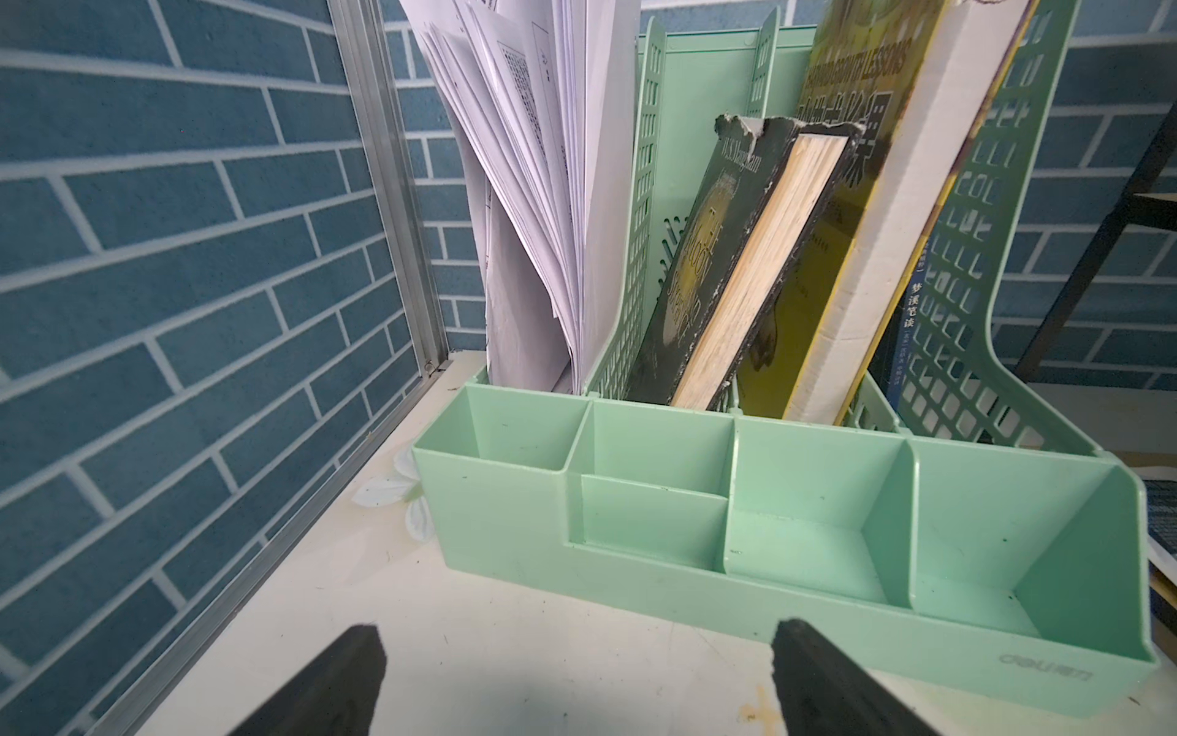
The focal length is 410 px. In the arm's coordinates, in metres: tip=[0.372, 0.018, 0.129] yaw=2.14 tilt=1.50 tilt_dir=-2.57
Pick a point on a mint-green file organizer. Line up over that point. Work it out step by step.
Mint-green file organizer: pixel (636, 575)
Going straight down, the gripper lands: below the picture
Error right in the picture ≈ 0.030 m
Error up in the picture ≈ 0.083 m
Picture right, in the arm's axes = (cos(yaw), sin(yaw)) = (cos(2.14), sin(2.14)) = (-0.539, 0.842)
Picture up, in the arm's axes = (-sin(yaw), cos(yaw)) = (-0.842, -0.539)
Move = error right × picture right + error up × picture up = 0.030 × (-0.539, 0.842) + 0.083 × (-0.842, -0.539) = (-0.086, -0.019) m
Goal = tip + move = (0.372, 0.018) + (-0.086, -0.019) = (0.286, -0.001) m
Length of the move = √((-0.086)² + (-0.019)²) = 0.088 m
Lined up before moving (within 0.02 m)? 0.088 ≥ 0.02, so no
